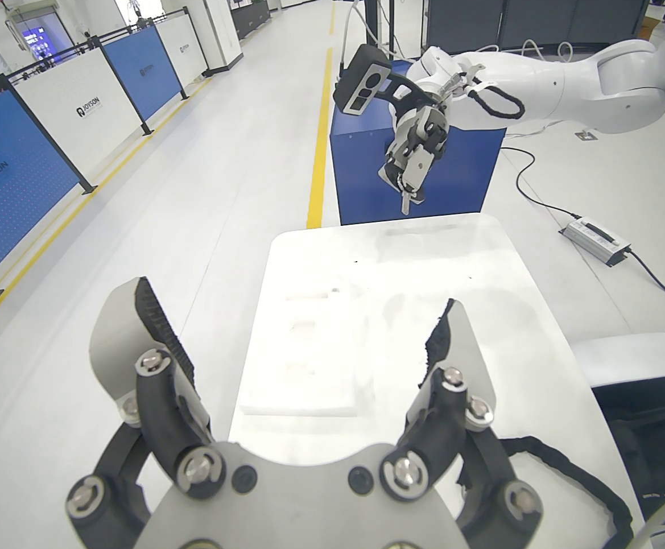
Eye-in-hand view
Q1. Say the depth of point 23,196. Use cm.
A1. about 199.9 centimeters

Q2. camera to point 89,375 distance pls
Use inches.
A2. about 47.7 inches

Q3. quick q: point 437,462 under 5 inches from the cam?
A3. yes

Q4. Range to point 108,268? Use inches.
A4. about 69.1 inches

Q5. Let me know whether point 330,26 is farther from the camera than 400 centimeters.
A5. yes

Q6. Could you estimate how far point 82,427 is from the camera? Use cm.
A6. about 103.8 centimeters

